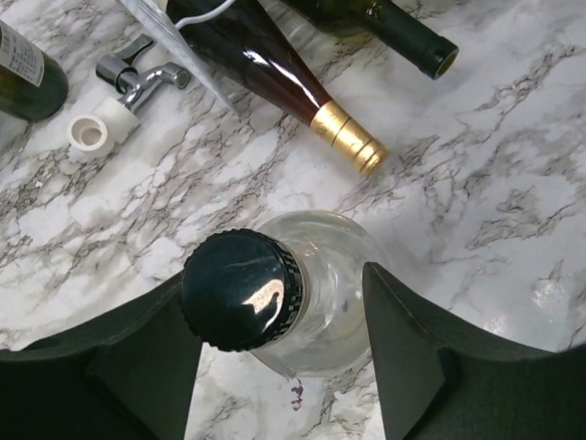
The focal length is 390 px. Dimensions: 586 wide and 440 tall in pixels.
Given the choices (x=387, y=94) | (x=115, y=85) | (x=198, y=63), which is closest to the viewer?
(x=198, y=63)

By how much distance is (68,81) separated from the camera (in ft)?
1.40

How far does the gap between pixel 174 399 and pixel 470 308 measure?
10.67 inches

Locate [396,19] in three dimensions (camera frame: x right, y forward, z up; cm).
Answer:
(8.2, 30.7, 15.9)

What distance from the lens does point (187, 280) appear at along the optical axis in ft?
0.29

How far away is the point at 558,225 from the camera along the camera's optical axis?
1.023 feet

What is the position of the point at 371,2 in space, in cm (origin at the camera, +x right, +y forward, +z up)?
(6.3, 31.2, 17.5)

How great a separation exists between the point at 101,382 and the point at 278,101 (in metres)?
0.29

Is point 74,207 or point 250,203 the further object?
point 74,207

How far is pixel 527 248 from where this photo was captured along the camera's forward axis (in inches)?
12.33

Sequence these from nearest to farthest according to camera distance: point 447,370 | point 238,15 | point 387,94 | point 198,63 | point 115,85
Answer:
1. point 447,370
2. point 198,63
3. point 238,15
4. point 387,94
5. point 115,85

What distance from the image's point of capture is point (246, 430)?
0.33 metres

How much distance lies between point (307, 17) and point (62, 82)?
0.27 metres

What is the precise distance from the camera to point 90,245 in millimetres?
385

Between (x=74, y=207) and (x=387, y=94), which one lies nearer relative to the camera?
(x=387, y=94)

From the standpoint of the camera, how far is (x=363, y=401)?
31.6 cm

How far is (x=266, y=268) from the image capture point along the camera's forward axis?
0.09 metres

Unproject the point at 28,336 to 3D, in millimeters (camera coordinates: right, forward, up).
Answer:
(-254, 380, -111)

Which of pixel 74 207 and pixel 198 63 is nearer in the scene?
pixel 198 63

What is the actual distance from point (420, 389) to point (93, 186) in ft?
1.30

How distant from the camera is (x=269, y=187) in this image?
36.3 cm

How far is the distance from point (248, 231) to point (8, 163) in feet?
1.46

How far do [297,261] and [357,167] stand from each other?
230 millimetres
